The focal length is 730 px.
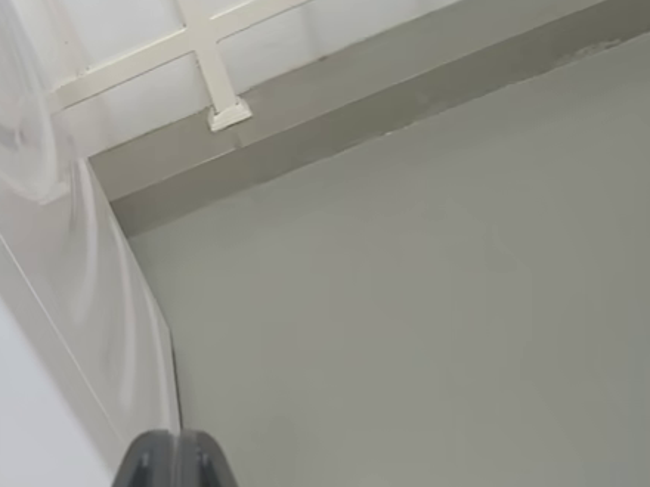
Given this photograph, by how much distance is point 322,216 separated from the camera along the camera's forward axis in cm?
112.2

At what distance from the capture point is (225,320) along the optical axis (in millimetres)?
956

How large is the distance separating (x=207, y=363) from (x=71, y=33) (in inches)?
28.19

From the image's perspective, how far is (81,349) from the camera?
51.8 centimetres

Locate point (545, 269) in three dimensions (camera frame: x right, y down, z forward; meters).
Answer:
(0.232, 0.033, 0.881)

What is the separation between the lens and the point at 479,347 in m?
0.797

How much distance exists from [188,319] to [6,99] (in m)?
0.471

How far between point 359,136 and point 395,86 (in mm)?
90

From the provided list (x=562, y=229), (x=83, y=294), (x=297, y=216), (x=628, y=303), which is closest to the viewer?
(x=83, y=294)

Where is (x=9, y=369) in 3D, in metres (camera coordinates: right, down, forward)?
(-0.193, 0.073, 0.414)

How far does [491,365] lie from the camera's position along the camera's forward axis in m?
0.769

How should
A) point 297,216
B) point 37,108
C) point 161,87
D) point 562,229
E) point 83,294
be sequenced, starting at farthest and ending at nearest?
point 161,87 → point 297,216 → point 562,229 → point 37,108 → point 83,294

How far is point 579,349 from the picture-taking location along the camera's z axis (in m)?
0.760

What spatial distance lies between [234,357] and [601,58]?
77.7cm

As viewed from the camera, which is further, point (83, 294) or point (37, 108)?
point (37, 108)

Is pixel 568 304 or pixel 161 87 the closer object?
pixel 568 304

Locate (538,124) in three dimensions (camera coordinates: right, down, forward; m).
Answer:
(0.287, -0.160, 1.177)

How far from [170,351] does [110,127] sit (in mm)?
631

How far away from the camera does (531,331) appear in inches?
31.47

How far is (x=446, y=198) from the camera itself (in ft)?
3.512

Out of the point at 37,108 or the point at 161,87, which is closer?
the point at 37,108

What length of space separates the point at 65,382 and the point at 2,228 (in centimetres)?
10.8

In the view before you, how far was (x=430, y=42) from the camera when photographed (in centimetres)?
136.4
